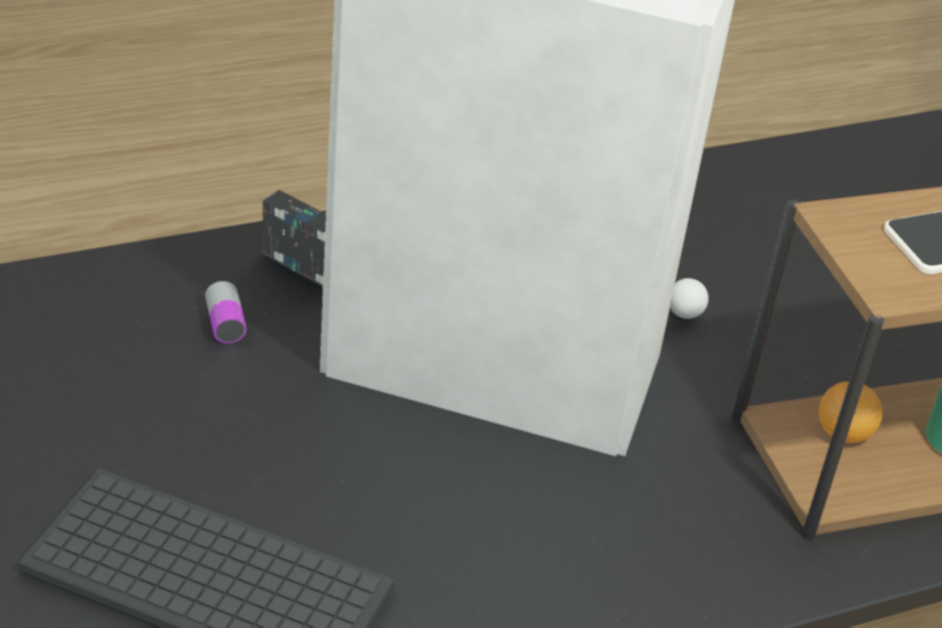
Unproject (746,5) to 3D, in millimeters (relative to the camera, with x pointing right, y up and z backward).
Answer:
(703, 789, -4282)

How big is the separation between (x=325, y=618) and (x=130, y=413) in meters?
0.328

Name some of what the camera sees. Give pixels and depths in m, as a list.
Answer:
- battery [226, 312]: 1.706 m

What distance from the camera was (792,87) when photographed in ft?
13.092

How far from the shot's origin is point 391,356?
65.01 inches

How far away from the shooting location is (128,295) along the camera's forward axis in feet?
5.784

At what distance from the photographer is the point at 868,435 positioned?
5.387 ft

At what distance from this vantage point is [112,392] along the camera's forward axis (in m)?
1.649

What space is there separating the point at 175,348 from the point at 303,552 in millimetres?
317

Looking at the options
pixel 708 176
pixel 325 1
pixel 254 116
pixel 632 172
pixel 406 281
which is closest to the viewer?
pixel 632 172

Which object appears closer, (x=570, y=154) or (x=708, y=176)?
(x=570, y=154)

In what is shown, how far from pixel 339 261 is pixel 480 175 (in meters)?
0.188

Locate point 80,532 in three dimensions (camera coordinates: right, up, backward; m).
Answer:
(-0.345, -0.193, -1.484)

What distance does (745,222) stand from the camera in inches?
77.23

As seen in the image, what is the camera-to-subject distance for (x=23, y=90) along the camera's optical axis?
3697mm

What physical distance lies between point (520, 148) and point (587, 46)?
0.122 m

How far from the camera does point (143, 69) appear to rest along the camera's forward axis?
3.806 metres

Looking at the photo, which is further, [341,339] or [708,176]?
[708,176]
